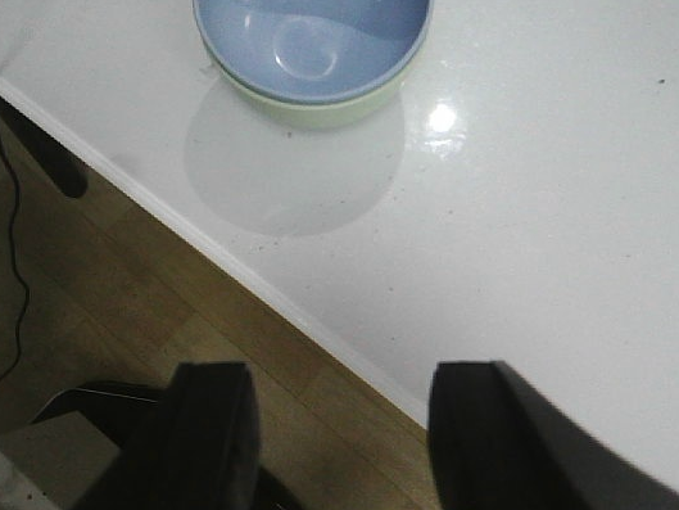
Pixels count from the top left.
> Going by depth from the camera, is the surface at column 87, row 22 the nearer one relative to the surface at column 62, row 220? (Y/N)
Y
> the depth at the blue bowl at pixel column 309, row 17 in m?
From the viewpoint of this photo, the blue bowl at pixel column 309, row 17 is 0.425 m away.
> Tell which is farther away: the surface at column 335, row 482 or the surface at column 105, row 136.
Of the surface at column 335, row 482 and the surface at column 105, row 136, the camera is farther from the surface at column 335, row 482.
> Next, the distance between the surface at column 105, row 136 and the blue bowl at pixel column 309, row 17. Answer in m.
Going straight from the surface at column 105, row 136 to the blue bowl at pixel column 309, row 17 covers 0.157 m.
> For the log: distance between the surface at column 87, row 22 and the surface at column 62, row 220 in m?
The direct distance between the surface at column 87, row 22 and the surface at column 62, row 220 works out to 0.883 m.
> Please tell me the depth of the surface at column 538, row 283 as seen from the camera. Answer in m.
The camera sees the surface at column 538, row 283 at a depth of 0.369 m.
